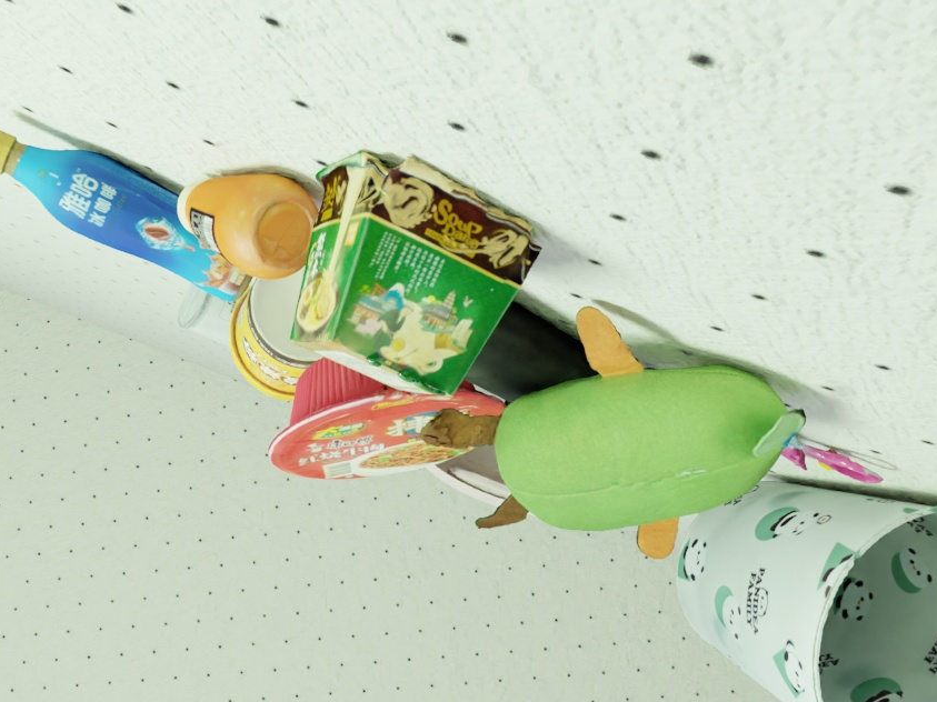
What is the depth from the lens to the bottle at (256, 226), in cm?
69.1
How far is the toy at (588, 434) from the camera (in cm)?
70.4
